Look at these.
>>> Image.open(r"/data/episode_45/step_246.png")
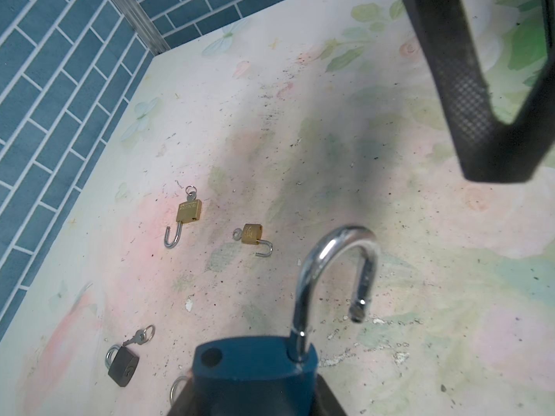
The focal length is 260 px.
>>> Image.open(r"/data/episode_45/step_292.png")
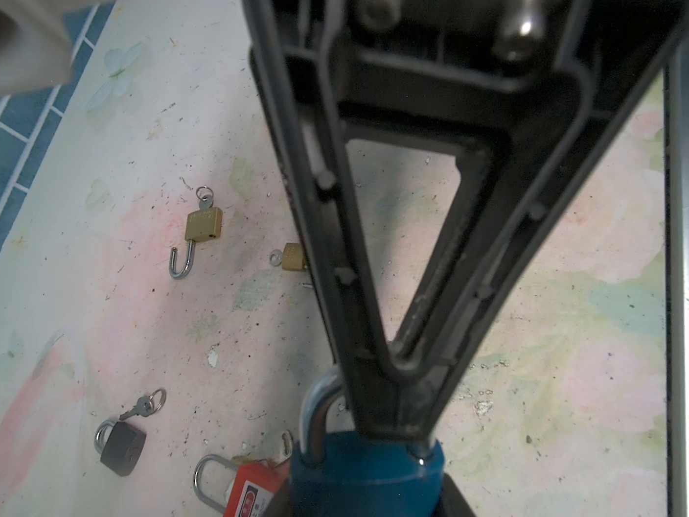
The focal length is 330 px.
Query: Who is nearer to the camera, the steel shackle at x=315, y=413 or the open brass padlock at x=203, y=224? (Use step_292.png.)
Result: steel shackle
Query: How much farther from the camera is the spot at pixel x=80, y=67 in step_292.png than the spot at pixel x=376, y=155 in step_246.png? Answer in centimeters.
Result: 29.5
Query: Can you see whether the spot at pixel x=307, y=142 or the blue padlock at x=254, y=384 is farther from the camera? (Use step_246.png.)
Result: spot at pixel x=307, y=142
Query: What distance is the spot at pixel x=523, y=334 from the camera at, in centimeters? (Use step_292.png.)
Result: 19.5
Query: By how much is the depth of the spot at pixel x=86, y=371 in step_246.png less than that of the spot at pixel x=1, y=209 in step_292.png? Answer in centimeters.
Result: 20.3
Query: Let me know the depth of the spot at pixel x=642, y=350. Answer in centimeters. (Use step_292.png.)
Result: 17.0
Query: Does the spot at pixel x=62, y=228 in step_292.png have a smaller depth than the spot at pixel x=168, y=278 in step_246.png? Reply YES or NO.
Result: NO
